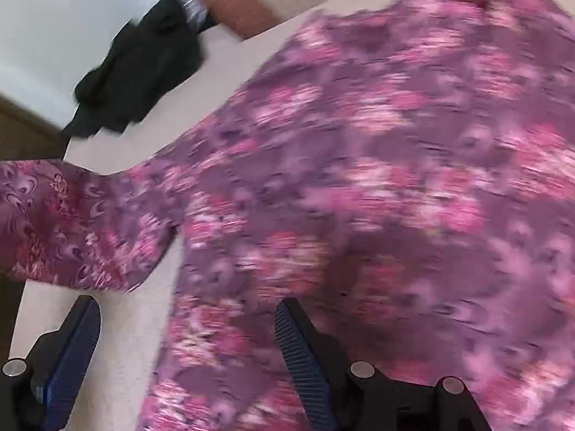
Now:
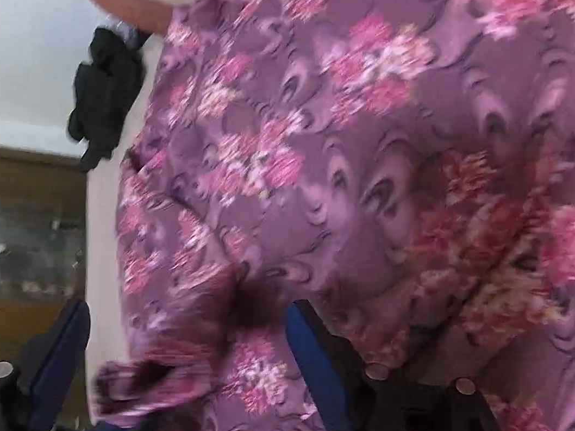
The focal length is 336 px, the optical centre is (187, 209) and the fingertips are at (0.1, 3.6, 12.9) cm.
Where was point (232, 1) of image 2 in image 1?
[396, 38]
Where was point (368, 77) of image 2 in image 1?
[548, 170]
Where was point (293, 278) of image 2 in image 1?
[465, 317]
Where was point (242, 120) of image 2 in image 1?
[395, 151]
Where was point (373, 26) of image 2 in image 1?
[550, 133]
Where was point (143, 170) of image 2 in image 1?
[219, 156]
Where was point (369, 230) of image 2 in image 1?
[539, 284]
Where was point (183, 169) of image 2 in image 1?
[288, 172]
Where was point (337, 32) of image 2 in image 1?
[520, 122]
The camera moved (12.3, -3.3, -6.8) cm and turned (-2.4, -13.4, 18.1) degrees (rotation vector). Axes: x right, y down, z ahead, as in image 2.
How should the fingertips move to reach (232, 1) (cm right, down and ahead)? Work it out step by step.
Same point in image 1: (396, 38)
Lens distortion: too large to triangulate
Depth by eye ~ 22.4 cm
Right of the camera ~ 3.5 cm
Down from the camera ~ -16.3 cm
Offset = (right, down, depth) - fingertips = (3.5, -16.3, 22.4) - (0.1, 3.6, 12.9) = (3.4, -19.9, 9.5) cm
Between the fingers? no
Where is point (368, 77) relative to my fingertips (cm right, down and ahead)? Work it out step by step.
Same point in image 1: (548, 170)
Lens distortion: too large to triangulate
Depth by eye ~ 11.7 cm
Right of the camera ~ 7.5 cm
Down from the camera ~ -5.5 cm
Offset = (right, down, depth) - fingertips = (7.5, -5.5, 11.7) - (0.1, 3.6, 12.9) = (7.4, -9.1, -1.2) cm
Between the fingers? no
